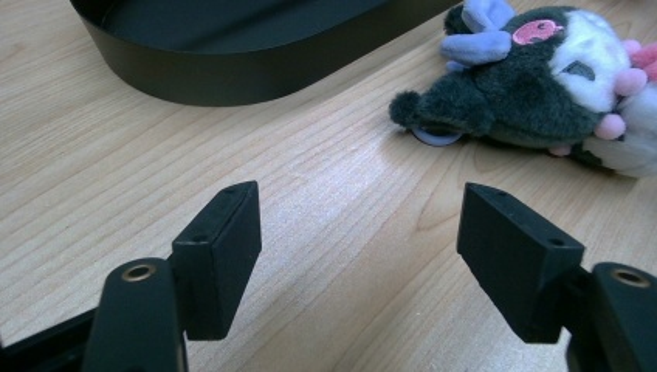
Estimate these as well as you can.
1. Please report the distance between the lens and the point at (288, 115). Roughly is fine.
It's about 169 millimeters away.
2. Report the depth value at the point at (70, 183). Roughly is fine.
The point at (70, 183) sits about 139 millimeters away.
3. Tell me the distance from the viewpoint to the point at (553, 247). Roughly is fine.
The point at (553, 247) sits about 64 millimeters away.
4. Does the point at (584, 86) appear closer to the camera than the point at (496, 234) in this picture? (yes/no)
No
5. Need depth of the point at (543, 349) from the camera. Roughly is fine.
115 millimeters.
6. From this vantage point, how far off is the point at (471, 168)? Roughly is fine.
158 millimeters from the camera.
